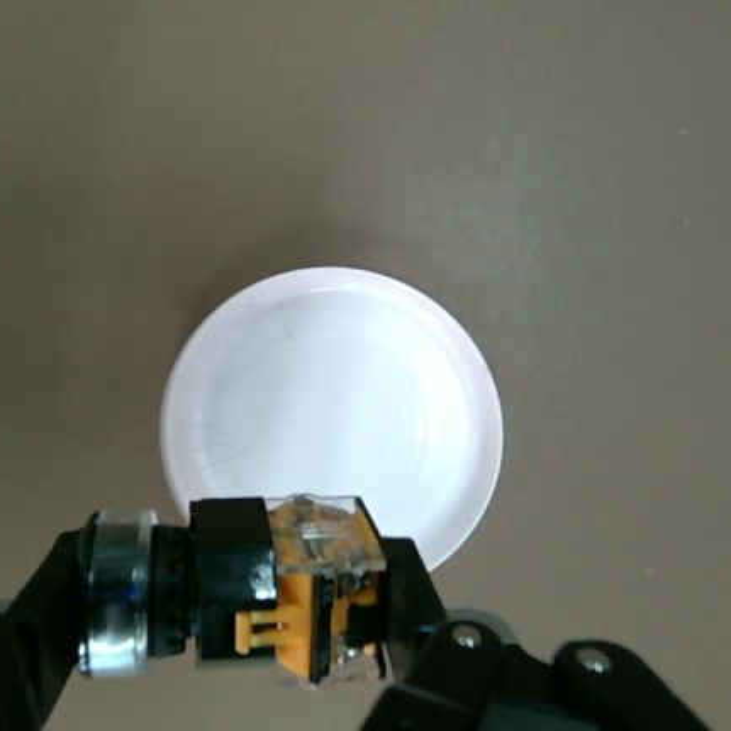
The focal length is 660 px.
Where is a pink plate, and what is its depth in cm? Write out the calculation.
Position in the image: (331, 414)
Opposite edges: (175, 366), (503, 445)
Size in the image = √((503 - 175)² + (445 - 366)²) = 337 px
Actual size ≈ 18.4 cm
Distance = focal length × actual size / size in the image = 660 × 18.4 / 337 = 36.0 cm
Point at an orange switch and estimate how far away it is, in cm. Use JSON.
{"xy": [301, 592], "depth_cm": 13.1}
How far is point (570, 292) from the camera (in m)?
0.355
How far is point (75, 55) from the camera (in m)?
0.371
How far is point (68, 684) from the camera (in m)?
0.406
